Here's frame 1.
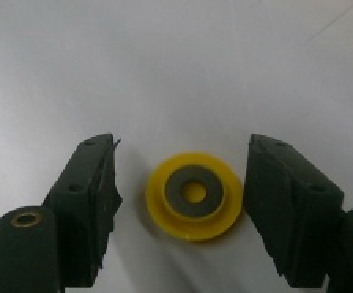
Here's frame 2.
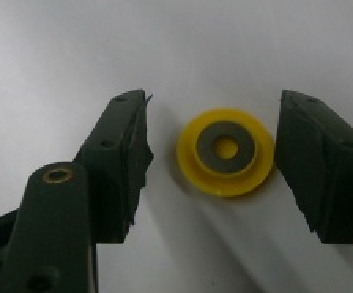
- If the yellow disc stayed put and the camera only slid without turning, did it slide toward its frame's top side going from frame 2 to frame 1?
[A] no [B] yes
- [B] yes
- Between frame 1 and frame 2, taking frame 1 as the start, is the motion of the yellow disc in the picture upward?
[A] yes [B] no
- [A] yes
